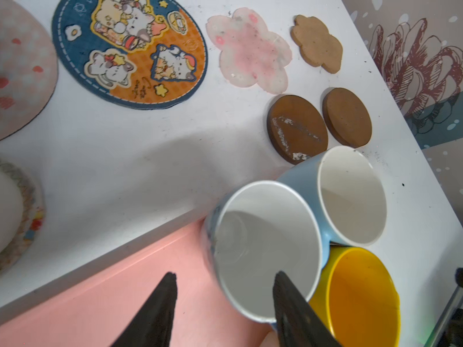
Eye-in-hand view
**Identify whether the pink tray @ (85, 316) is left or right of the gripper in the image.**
left

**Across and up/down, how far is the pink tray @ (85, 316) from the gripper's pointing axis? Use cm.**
left by 11.8, then down by 9.2

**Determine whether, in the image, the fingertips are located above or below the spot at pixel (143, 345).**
above

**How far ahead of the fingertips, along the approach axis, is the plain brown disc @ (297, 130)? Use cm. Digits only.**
22.8

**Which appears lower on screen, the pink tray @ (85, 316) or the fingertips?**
the pink tray @ (85, 316)

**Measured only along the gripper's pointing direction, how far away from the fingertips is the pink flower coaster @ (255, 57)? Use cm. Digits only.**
29.7

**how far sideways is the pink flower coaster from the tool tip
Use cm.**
right by 5.1

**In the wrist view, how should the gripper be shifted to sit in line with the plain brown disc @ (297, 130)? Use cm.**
right by 11.2, then up by 0.3

